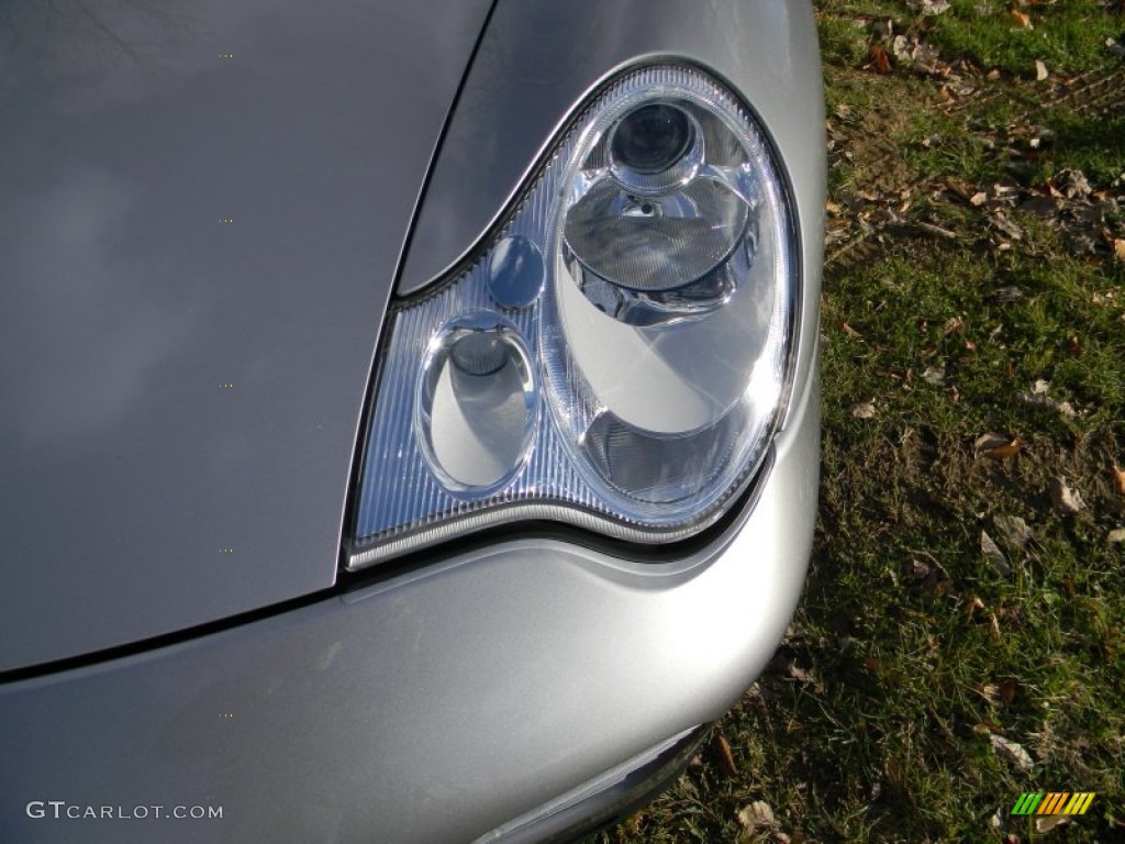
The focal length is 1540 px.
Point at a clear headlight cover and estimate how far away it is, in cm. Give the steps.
Location: (599, 337)
Edges: (359, 567), (764, 139)
Size in pixels = sqrt((764 - 359)^2 + (567 - 139)^2) = 589 px
True size: about 50.0 cm
Distance from the camera = focal length * true size / size in pixels = 1540 * 50.0 / 589 = 130.7 cm
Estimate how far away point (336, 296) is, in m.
1.246
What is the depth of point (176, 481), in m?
1.195
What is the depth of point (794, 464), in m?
1.349
